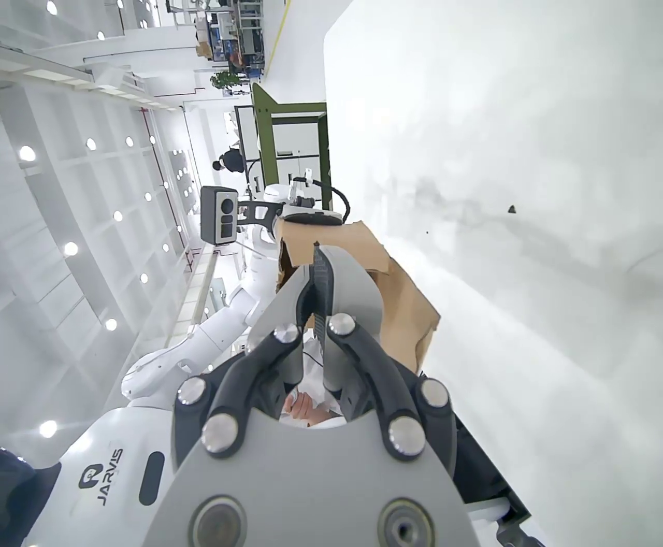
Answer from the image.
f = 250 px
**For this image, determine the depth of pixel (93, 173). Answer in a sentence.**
The estimated depth of pixel (93, 173) from the camera is 415.9 centimeters.

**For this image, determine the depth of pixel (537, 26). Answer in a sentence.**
The estimated depth of pixel (537, 26) from the camera is 15.8 centimeters.

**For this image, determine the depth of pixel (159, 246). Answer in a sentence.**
The estimated depth of pixel (159, 246) from the camera is 582.4 centimeters.

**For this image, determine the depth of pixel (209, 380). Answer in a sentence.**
The estimated depth of pixel (209, 380) from the camera is 7.0 centimeters.

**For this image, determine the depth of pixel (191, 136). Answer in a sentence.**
The estimated depth of pixel (191, 136) from the camera is 568.7 centimeters.

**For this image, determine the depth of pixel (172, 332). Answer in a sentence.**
The estimated depth of pixel (172, 332) from the camera is 536.5 centimeters.

